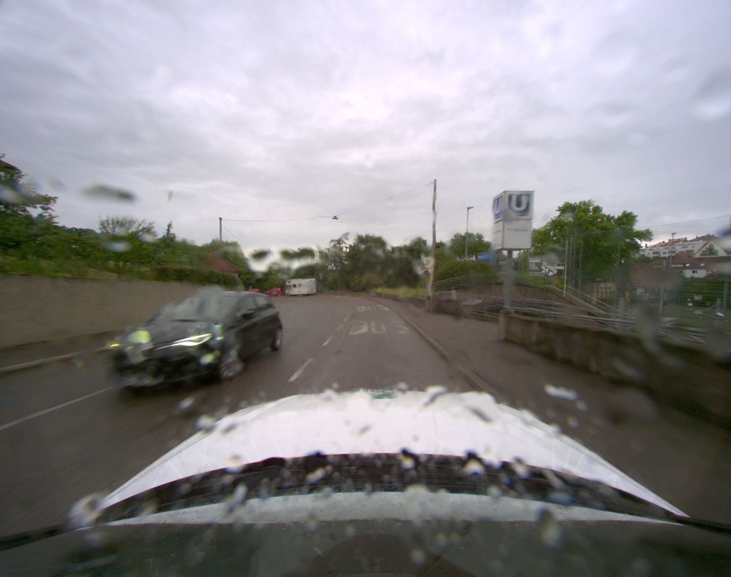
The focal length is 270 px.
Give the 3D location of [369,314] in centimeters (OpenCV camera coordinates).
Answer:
(-6, 168, 1661)

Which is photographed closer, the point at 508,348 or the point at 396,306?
the point at 508,348

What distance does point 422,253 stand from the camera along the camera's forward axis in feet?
157

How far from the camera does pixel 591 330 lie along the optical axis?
4.41 m

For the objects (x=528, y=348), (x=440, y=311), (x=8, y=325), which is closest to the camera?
(x=528, y=348)

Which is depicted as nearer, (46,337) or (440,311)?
(46,337)

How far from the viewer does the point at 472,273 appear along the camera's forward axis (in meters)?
20.4

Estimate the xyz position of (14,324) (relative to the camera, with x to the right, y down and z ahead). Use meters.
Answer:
(-8.93, 0.95, 6.86)

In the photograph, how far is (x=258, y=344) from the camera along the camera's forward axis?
19.4ft

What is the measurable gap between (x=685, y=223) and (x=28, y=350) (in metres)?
29.9

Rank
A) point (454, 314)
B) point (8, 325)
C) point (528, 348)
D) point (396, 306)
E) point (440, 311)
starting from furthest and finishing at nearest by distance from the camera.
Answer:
point (396, 306) > point (440, 311) > point (454, 314) > point (8, 325) > point (528, 348)

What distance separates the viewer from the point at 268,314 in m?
6.68

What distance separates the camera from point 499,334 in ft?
25.1

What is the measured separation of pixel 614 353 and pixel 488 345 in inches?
112

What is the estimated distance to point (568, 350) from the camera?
4959mm

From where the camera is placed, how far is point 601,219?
154ft

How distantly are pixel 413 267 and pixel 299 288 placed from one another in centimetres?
2021

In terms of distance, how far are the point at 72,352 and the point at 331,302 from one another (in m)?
24.1

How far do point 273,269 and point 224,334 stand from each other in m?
62.8

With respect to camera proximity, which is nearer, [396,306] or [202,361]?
[202,361]

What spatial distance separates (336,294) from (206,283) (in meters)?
31.4

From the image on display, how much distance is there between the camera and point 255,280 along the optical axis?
190 feet

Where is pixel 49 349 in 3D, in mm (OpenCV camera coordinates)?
(-7955, 1533, 6769)
